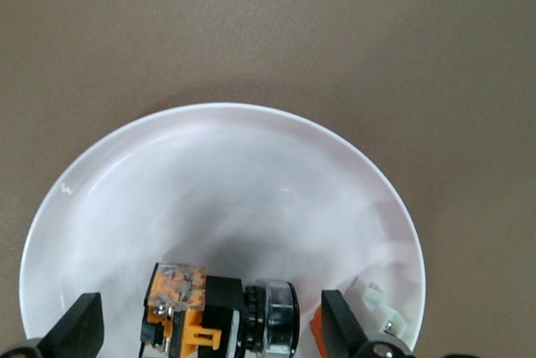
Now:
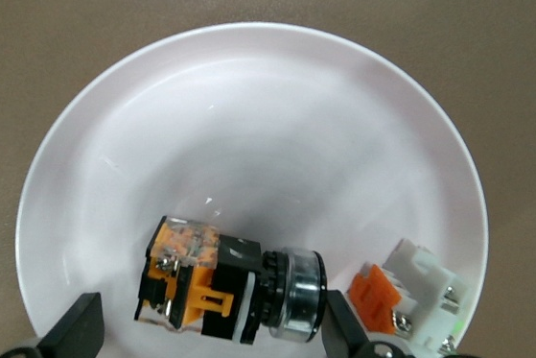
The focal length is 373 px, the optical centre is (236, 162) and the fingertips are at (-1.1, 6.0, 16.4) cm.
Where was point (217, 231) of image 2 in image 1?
[203, 273]
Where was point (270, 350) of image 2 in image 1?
out of view
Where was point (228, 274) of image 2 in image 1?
[216, 313]
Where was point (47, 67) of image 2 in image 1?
[47, 130]
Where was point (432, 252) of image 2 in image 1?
[381, 289]
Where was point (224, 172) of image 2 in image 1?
[204, 219]
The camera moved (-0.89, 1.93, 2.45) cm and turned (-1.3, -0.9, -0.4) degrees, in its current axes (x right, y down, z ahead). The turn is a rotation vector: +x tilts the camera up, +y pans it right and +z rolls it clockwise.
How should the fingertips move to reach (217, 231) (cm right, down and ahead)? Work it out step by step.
Same point in image 1: (203, 273)
Lens distortion: small
Without the rotation = (203, 273) rotated by (1.3, 0.9, 0.4) degrees = (208, 264)
Shift in y = 264 - 231 = 33 px
Pixels from centre = 264 - 162 = 102 px
Depth = (focal length * move down - pixels from centre * move ahead) / shift = (373 * 1.93 - 102 * 2.45) / 33 = (719.89 - 249.9) / 33 = 469.99 / 33 = 14.2 cm
Right of the camera = (x - centre x) * depth / focal length = (217 - 236) * 14.2 / 373 = -0.7 cm
Down from the camera = (y - centre y) * depth / focal length = (231 - 162) * 14.2 / 373 = 2.6 cm
Offset = (right, down, depth) - fingertips = (-0.7, 2.6, 14.2) - (-1.1, 6.0, 16.4) = (0.4, -3.4, -2.2) cm
Would closing now pinch that exact spot? no
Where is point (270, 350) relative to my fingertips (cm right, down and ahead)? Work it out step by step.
Same point in image 1: out of view, so can't triangulate
Depth: about 16.7 cm
Right of the camera = (x - centre x) * depth / focal length = (270 - 236) * 16.7 / 373 = 1.5 cm
Down from the camera = (y - centre y) * depth / focal length = (350 - 162) * 16.7 / 373 = 8.4 cm
Offset = (right, down, depth) - fingertips = (1.5, 8.4, 16.7) - (-1.1, 6.0, 16.4) = (2.6, 2.4, 0.3) cm
Would closing now pinch that exact spot? no
